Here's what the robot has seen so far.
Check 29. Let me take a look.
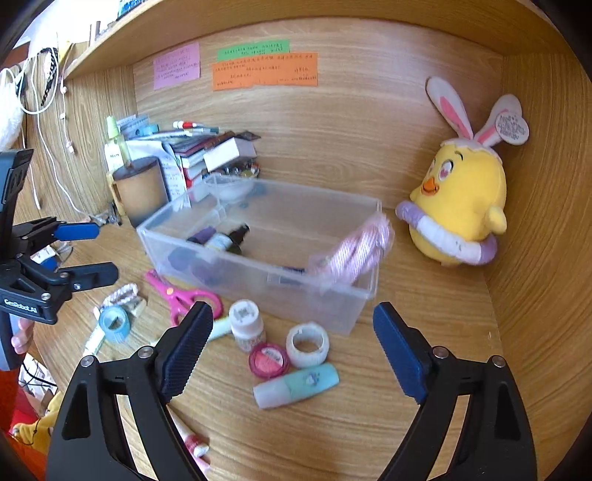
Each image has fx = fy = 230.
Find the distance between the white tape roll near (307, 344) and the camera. roughly 8.1 in
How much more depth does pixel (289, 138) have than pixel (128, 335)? roughly 7.5 in
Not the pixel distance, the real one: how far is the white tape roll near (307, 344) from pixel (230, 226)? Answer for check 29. roughly 8.9 in
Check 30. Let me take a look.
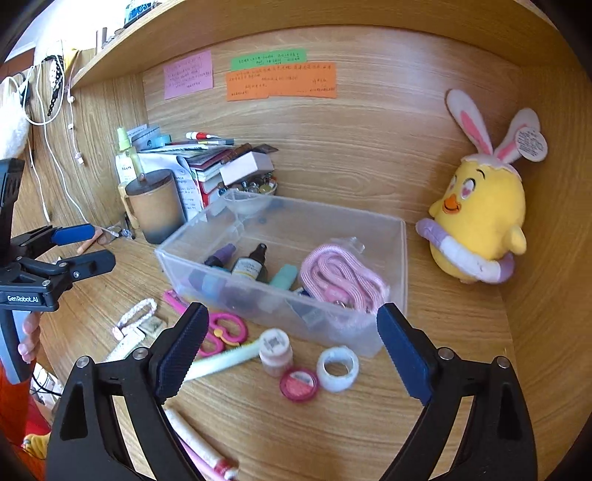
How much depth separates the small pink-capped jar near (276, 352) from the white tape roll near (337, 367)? roughly 1.2 in
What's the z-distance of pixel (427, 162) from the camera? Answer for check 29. roughly 12.9 in
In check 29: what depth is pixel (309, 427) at roughly 5.6 in
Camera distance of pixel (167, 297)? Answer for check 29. roughly 9.4 in
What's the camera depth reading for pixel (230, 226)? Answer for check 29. roughly 14.0 in
